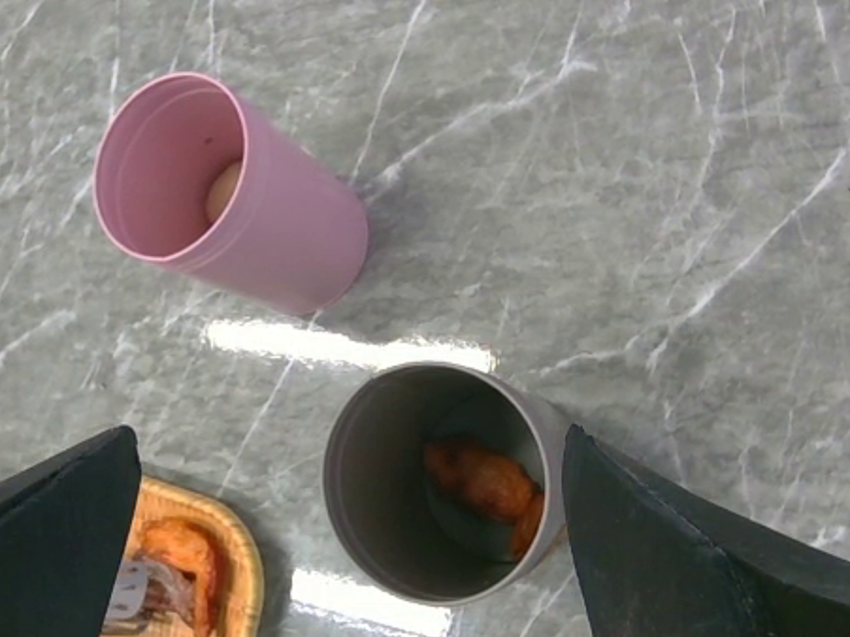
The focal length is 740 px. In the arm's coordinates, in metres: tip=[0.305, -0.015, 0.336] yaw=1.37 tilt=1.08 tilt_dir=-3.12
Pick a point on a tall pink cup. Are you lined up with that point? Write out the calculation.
Tall pink cup: pixel (285, 245)
Spot straight below the gripper: (577, 466)
Gap right in the picture ≈ -0.148 m
Gap up in the picture ≈ 0.127 m
Picture right, in the arm's axes = (cos(yaw), sin(yaw)) = (cos(1.37), sin(1.37)) = (0.199, 0.980)
Picture up, in the arm's axes = (-sin(yaw), cos(yaw)) = (-0.980, 0.199)
Move = gap right · picture right + gap up · picture up = -0.148 · (0.199, 0.980) + 0.127 · (-0.980, 0.199) = (-0.154, -0.120) m
Target = tip + move = (0.305, -0.015) + (-0.154, -0.120) = (0.151, -0.135) m
Distance to move = √((-0.154)² + (-0.120)²) = 0.195 m
Lined up (within 0.02 m)? 0.195 ≥ 0.02, so no
